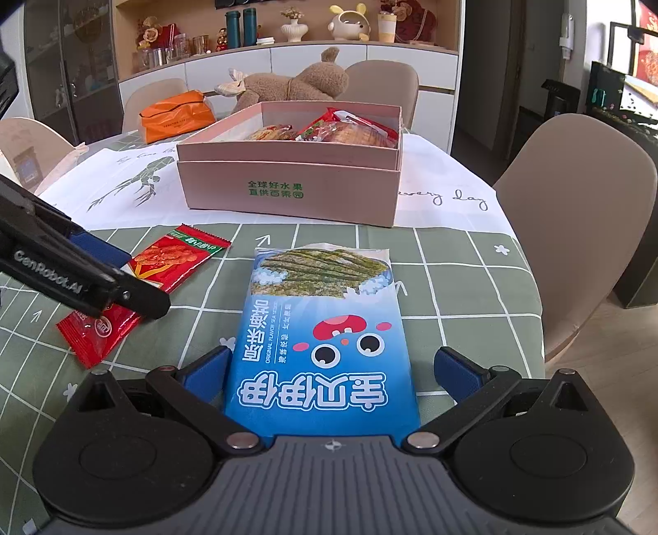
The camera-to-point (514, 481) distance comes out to 39 mm.
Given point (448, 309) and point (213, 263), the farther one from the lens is point (213, 263).
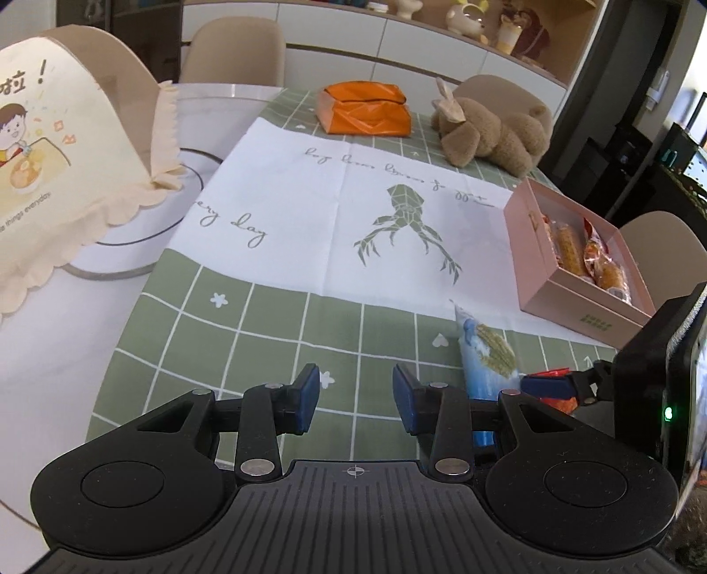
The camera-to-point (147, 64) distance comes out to 999 mm.
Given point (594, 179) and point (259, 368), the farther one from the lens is point (594, 179).
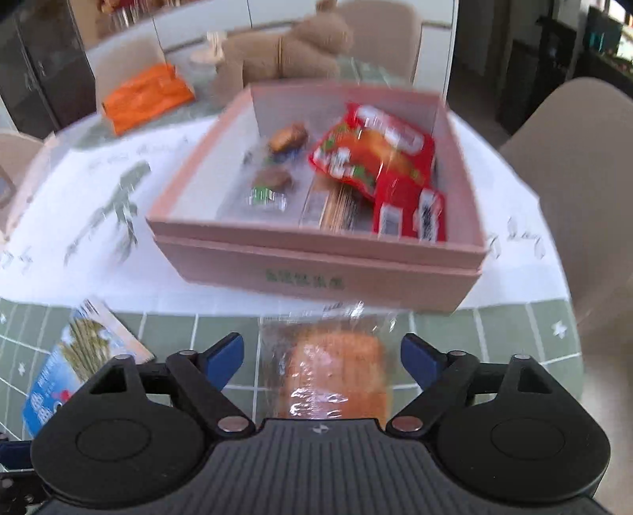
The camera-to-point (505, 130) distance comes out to 1657 mm.
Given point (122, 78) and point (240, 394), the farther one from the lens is point (122, 78).
